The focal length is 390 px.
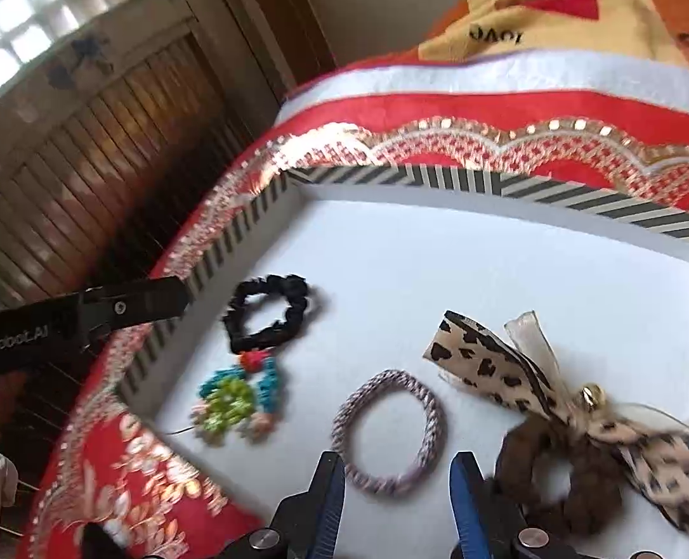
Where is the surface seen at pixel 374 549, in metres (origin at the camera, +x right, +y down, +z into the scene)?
(0.011, 0.114, 0.138)

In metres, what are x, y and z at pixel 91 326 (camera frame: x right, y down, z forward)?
(-0.093, 0.011, 0.122)

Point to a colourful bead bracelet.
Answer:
(238,401)

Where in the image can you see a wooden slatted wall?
(89, 125)

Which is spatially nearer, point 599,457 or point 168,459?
point 599,457

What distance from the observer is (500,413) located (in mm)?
160

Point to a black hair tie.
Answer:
(268, 310)

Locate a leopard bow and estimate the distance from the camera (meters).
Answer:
[571, 423], 0.128 meters

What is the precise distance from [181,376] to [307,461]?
0.12m

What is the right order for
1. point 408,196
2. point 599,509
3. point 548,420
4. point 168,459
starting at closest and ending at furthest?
1. point 599,509
2. point 548,420
3. point 168,459
4. point 408,196

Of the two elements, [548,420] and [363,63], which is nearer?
[548,420]

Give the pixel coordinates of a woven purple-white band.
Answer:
[391,452]

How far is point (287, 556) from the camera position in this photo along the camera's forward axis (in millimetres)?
64

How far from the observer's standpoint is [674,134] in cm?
20.0

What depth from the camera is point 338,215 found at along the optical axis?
1.009 ft

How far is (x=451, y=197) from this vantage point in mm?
257

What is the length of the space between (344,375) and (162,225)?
43.1 centimetres

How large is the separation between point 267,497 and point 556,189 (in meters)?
0.24

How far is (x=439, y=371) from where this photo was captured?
18.5 centimetres

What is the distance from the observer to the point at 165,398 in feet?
0.80

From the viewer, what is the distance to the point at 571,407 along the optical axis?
0.13 meters

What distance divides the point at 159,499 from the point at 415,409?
0.557 feet
